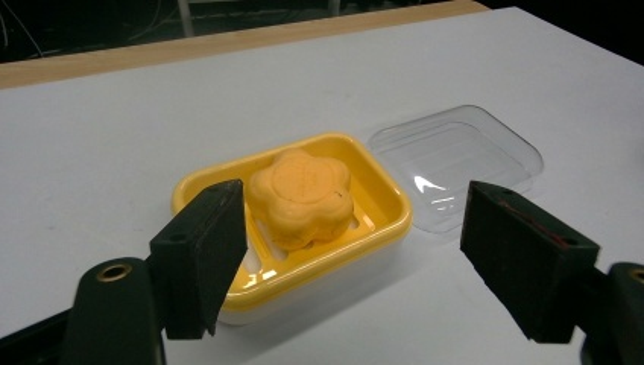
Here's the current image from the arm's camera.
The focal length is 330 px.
is the yellow dish at (380, 199) behind the spot at (345, 49) depth-wise
Answer in JSON.
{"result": false}
Pick the nearer of the spot at (298, 218) and the spot at (280, 111). Answer in JSON.
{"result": "spot at (298, 218)"}
The spot at (606, 198) is how far from the camera? Use inches. Answer in JSON.
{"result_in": 10.7}
Depth check: is the spot at (172, 119) in front of the spot at (187, 231) from the camera's point of view? Answer in JSON.
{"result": false}
Where along the depth axis is the spot at (73, 201), counting from the camera? Use inches. Answer in JSON.
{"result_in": 8.7}
Report the point-to-point distance between the spot at (187, 231) and the yellow dish at (380, 199). Use inches. Answer in JSON.
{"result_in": 6.4}
